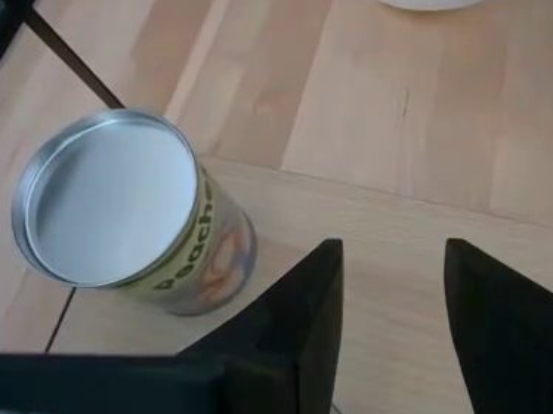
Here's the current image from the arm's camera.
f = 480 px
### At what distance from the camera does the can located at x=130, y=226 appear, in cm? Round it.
About 17 centimeters.

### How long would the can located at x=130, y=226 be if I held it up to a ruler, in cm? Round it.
It's about 11 centimeters long.

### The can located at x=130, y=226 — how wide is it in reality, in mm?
Looks like 64 millimeters.

